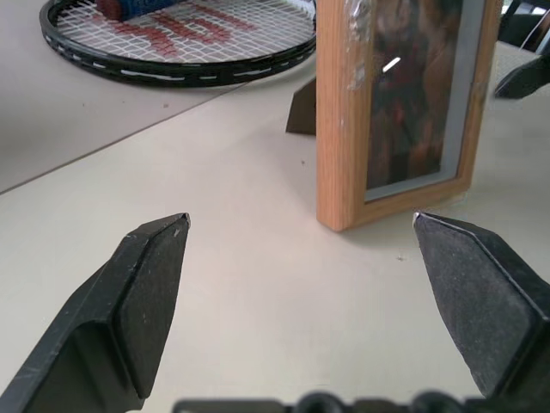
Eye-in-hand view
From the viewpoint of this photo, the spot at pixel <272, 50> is 35.2 centimeters away.
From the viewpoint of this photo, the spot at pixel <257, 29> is 38.6 centimeters away.
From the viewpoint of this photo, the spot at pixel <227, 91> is 30.2 centimeters away.
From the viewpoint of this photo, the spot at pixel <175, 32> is 35.2 centimeters away.
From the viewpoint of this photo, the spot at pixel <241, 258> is 18.1 centimeters away.
